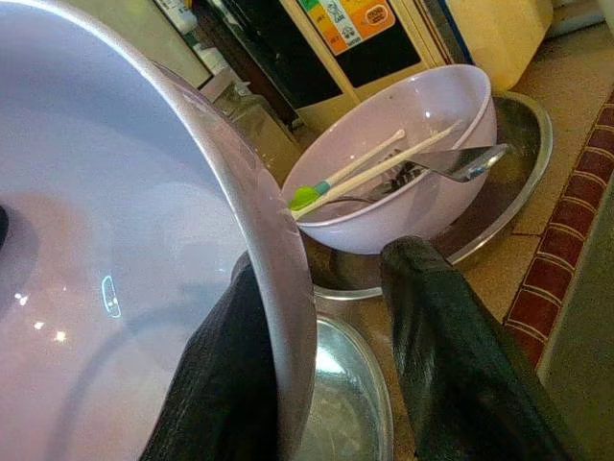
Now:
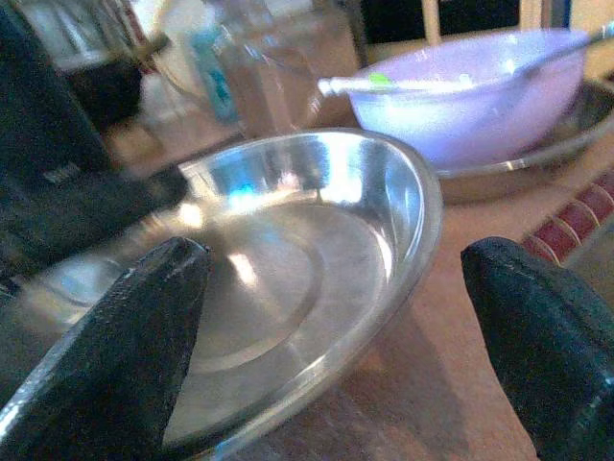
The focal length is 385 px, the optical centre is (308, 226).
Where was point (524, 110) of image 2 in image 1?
[454, 188]
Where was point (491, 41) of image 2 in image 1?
[402, 89]
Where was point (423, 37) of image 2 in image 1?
[340, 93]
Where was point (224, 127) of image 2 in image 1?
hidden
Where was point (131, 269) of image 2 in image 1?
on the gripper
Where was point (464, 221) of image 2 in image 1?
hidden
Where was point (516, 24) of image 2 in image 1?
[419, 61]
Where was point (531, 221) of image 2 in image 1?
[506, 293]
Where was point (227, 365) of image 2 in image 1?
out of view
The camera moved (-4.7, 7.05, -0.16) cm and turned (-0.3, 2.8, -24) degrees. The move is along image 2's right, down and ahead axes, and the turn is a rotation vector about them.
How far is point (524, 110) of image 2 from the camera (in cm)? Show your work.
Match in image 1: (454, 188)
Lens distortion: small
Corrected for the turn = (454, 188) rotated by (0.3, -2.8, 24) degrees = (437, 244)
Disparity in y = 244 - 110 = 134 px
Pixels from centre = 244 - 226 = 18 px
Depth = (focal length * move down - pixels from centre * move ahead) / disparity = (385 * 7.05 - 18 * (-0.16)) / 134 = (2714.25 - (-2.88)) / 134 = 2717.13 / 134 = 20.3 cm
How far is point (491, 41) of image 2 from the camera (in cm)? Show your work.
Match in image 1: (402, 89)
Lens distortion: small
Corrected for the turn = (402, 89) rotated by (0.3, -2.8, 24) degrees = (430, 134)
Disparity in y = 134 - 41 = 93 px
Pixels from centre = 134 - 226 = -92 px
Depth = (focal length * move down - pixels from centre * move ahead) / disparity = (385 * 7.05 - (-92) * (-0.16)) / 93 = (2714.25 - 14.72) / 93 = 2699.53 / 93 = 29.0 cm
